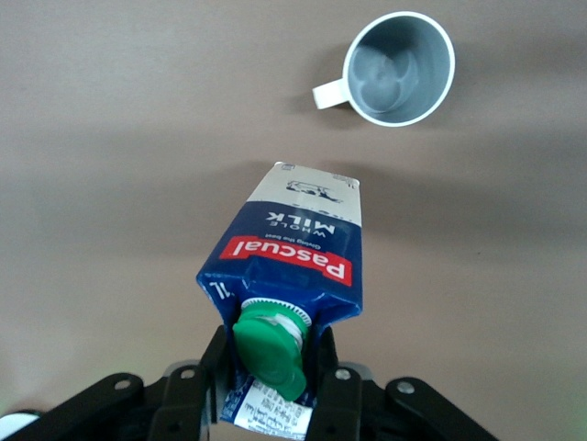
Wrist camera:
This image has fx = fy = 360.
### What distance is the milk at column 292, row 256 from the camera at in cm? Just the number.
15.1

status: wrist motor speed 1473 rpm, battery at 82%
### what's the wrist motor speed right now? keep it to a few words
1473 rpm

### Next: point column 106, row 37 or point column 530, row 378, which is closer to the camera?
point column 106, row 37

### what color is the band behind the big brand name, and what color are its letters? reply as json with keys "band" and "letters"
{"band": "red", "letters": "white"}

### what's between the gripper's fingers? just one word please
carton

### For this image, determine the depth of point column 462, row 158. [cm] Just the number.
37.8

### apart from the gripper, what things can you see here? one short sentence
there's a blue and white milk carton with a green cap, a white mug, and part of a white and dark object at the lower left edge.

### I'm wondering how far point column 331, row 196 is from the milk at column 292, row 256. [cm] Just the number.
7.8

